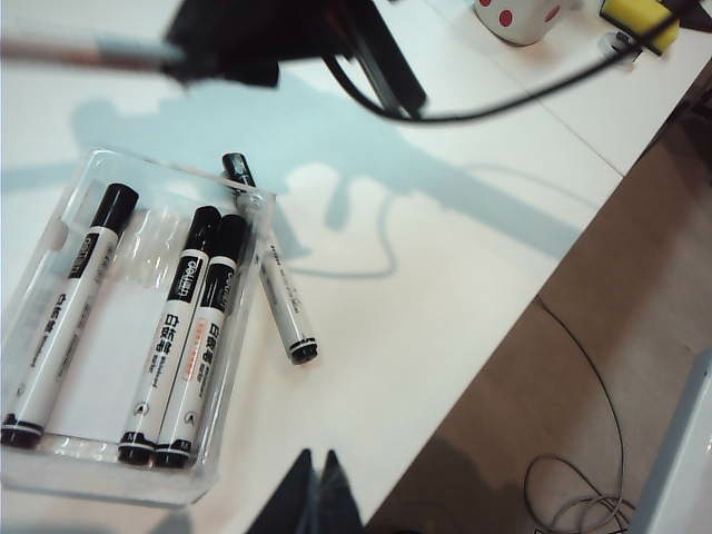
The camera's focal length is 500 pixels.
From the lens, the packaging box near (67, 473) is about 20.3 centimeters away.
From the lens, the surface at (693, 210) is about 199.4 centimeters away.
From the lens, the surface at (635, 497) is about 126.5 centimeters away.
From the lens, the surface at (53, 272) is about 25.5 centimeters away.
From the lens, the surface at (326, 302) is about 32.0 centimeters away.
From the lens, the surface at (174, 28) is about 23.3 centimeters away.
